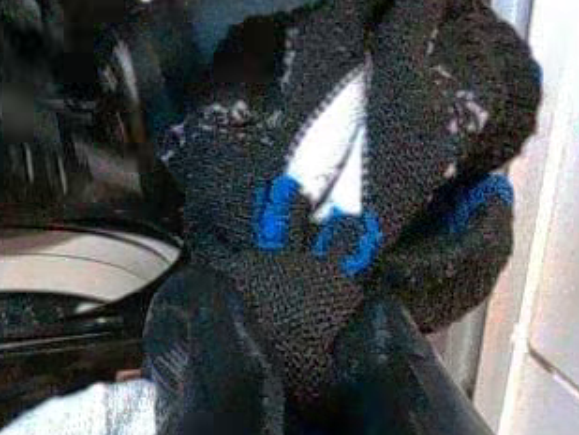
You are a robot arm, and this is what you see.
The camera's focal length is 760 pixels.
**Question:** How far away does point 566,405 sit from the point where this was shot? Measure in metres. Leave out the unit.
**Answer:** 0.349

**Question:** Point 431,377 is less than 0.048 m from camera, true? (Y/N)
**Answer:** N

